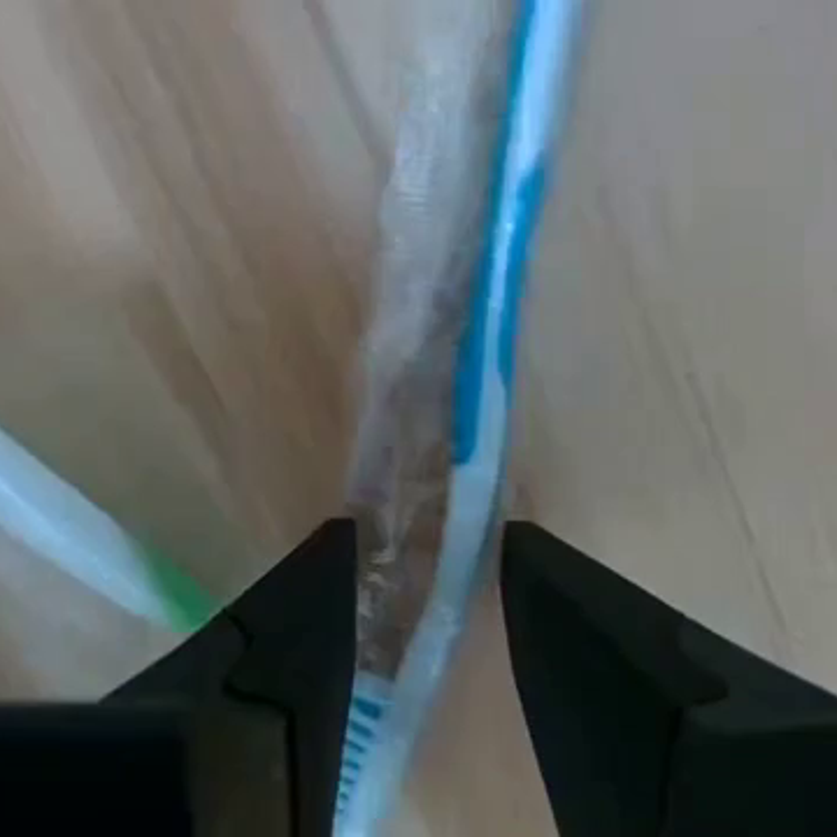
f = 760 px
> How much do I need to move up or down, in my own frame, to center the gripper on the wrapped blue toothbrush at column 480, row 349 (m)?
up 0.026
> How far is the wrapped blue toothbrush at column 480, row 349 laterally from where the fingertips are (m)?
right 0.007
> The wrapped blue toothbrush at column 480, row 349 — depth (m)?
0.111
